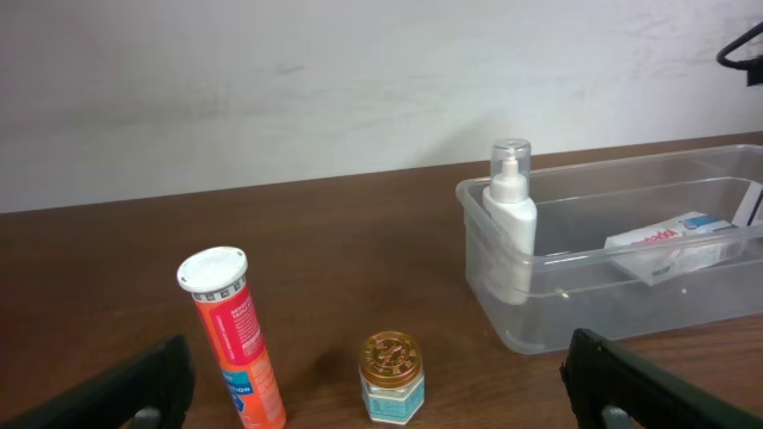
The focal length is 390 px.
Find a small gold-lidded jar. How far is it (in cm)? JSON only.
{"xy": [390, 353], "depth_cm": 24.6}
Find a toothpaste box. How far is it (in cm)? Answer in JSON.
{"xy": [658, 263], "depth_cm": 25.6}
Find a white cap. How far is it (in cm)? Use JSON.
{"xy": [212, 268], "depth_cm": 19.7}
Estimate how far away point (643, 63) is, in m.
0.606
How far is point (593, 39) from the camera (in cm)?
57.9
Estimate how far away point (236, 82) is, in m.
0.543
